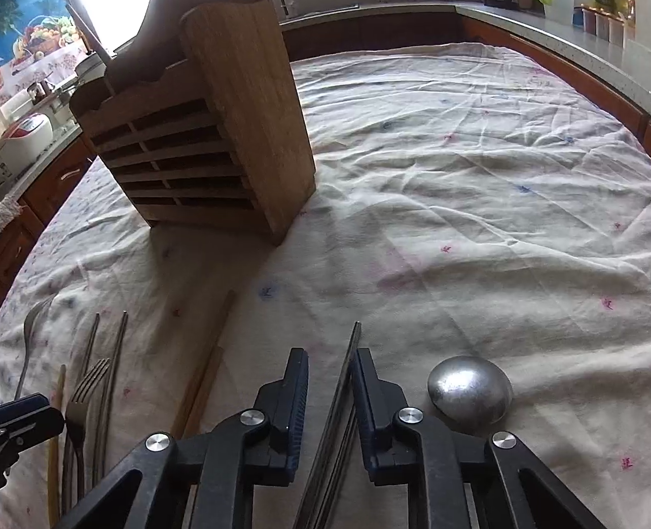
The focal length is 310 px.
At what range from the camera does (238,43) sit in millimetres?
115

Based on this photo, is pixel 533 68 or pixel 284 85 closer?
pixel 284 85

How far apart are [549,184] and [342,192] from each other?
14.4 centimetres

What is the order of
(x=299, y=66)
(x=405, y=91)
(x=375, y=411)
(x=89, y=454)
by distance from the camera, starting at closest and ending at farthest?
(x=375, y=411) < (x=89, y=454) < (x=405, y=91) < (x=299, y=66)

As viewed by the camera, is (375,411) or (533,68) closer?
(375,411)

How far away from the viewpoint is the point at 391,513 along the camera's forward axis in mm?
84

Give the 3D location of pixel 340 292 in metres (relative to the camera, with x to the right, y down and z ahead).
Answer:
(0.007, 0.014, 0.153)

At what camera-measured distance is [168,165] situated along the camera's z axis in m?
0.165

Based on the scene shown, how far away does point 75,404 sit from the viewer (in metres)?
0.126

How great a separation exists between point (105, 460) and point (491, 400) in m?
0.193

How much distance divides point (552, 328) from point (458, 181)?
0.112m

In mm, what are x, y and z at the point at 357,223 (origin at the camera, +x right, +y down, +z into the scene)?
(19, -24, 180)

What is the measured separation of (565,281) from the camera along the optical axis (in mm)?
123

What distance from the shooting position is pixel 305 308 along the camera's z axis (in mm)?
151

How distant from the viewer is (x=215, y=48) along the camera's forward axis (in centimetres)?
10.6

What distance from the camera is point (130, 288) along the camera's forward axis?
0.631ft

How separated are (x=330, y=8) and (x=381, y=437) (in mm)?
1602

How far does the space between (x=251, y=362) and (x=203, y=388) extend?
0.028 metres

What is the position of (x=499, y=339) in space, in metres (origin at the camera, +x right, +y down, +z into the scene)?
(0.075, 0.032, 0.117)

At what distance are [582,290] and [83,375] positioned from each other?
0.979 feet

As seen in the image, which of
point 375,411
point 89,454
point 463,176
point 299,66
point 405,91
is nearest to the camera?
point 375,411

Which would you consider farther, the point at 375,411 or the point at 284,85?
the point at 284,85

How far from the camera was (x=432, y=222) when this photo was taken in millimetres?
167
